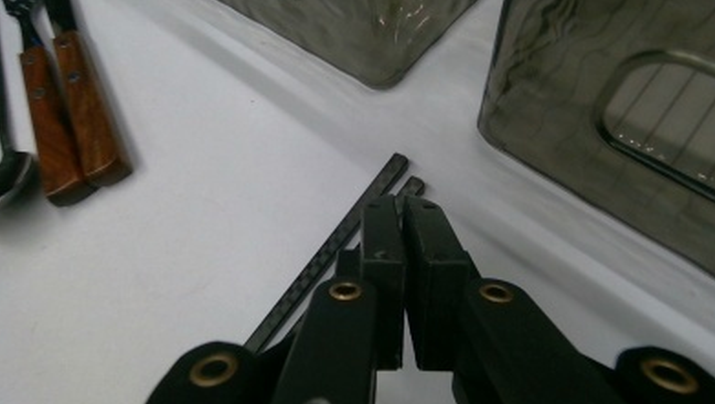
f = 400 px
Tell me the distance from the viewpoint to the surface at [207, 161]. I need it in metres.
0.160 metres
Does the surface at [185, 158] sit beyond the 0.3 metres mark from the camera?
no
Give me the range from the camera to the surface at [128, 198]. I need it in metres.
0.159 metres
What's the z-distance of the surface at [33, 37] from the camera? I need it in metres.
0.206 metres
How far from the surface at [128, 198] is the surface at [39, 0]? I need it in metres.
0.161 metres
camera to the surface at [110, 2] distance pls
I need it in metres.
0.218 metres
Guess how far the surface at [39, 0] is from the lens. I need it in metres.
0.226 metres
